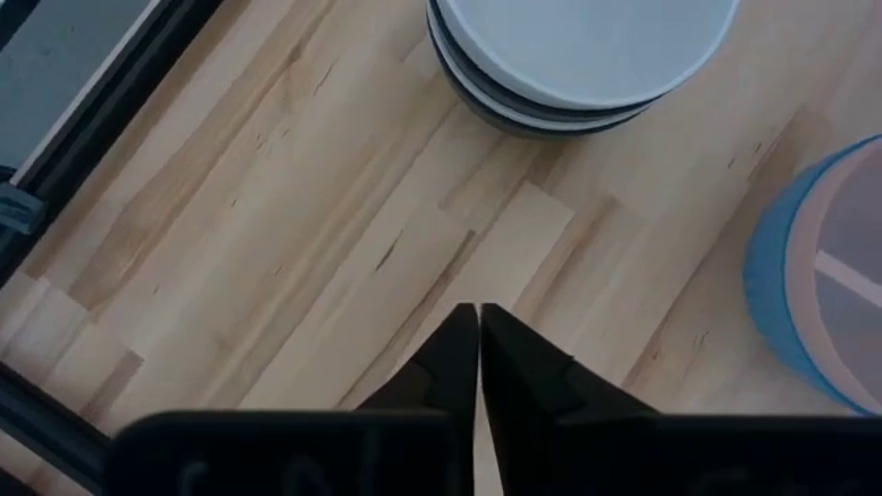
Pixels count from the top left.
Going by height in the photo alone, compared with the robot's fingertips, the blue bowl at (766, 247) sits higher.
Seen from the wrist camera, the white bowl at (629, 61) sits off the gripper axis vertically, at 7.0 centimetres up.
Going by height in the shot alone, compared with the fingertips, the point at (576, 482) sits lower.
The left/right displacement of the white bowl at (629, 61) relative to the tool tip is 8.1 centimetres right.
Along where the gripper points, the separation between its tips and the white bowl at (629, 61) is 14.3 centimetres.
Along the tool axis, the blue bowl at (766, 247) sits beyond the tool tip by 16.0 centimetres.
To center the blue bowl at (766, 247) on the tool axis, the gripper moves 18.7 centimetres right and 3.4 centimetres down.
